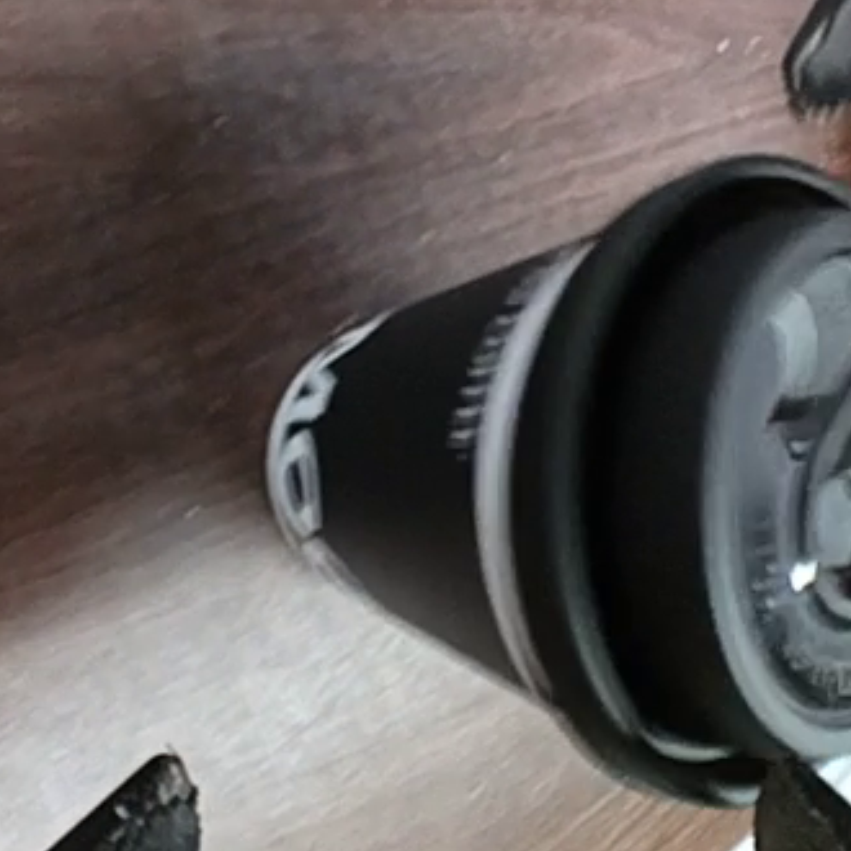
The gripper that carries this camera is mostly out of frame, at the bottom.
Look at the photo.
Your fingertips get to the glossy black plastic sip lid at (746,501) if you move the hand 2.8 centimetres to the right, 3.7 centimetres up and 1.1 centimetres forward.
